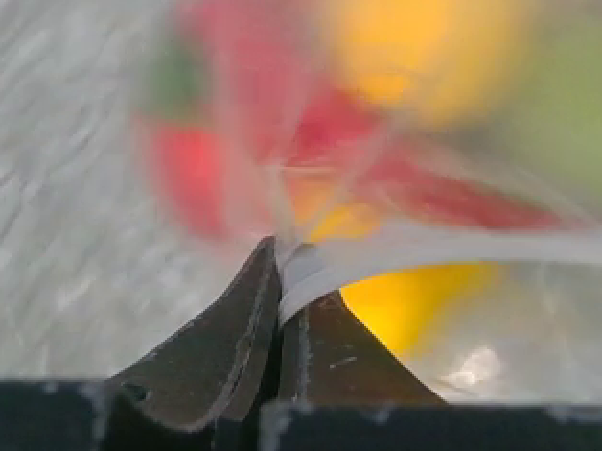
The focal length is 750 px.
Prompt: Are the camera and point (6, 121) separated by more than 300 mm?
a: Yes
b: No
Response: a: Yes

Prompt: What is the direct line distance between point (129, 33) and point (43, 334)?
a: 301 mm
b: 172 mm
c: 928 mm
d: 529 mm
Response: b: 172 mm

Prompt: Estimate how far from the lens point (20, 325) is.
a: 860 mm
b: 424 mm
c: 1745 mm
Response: b: 424 mm

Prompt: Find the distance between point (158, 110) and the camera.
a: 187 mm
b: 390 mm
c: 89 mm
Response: b: 390 mm

